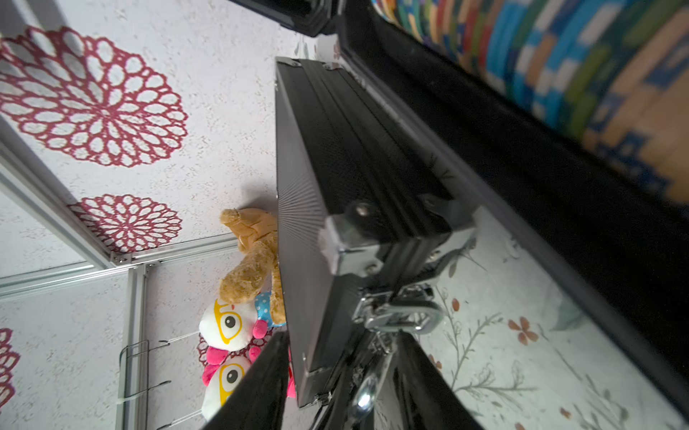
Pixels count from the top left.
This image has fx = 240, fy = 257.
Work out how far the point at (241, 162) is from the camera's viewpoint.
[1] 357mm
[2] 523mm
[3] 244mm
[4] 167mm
[2] 523mm
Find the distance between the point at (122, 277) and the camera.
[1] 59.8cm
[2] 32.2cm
[1] 59.8cm
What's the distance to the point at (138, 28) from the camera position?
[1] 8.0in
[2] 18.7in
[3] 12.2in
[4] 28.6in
[3] 12.2in
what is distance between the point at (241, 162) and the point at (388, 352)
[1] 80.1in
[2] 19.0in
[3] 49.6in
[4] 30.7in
[2] 19.0in
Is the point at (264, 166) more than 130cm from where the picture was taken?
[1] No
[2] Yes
[1] No
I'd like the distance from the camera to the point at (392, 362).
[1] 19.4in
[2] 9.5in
[2] 9.5in
